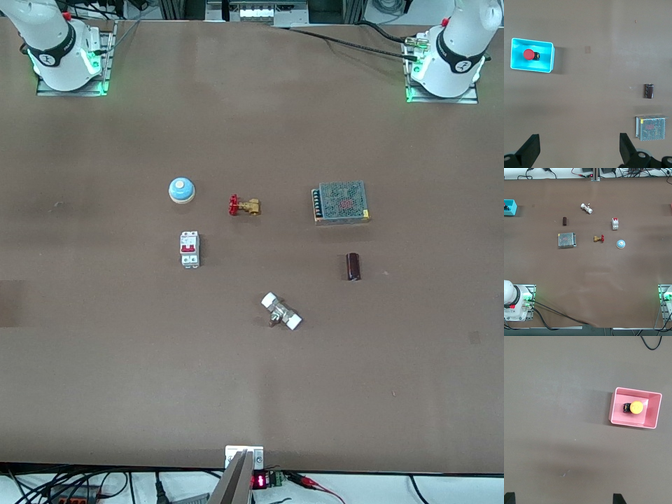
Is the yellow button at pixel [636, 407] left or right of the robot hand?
right
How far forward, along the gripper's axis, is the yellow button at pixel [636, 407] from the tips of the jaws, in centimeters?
33.4 cm
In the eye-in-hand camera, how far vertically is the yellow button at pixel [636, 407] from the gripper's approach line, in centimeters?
10.8 cm up
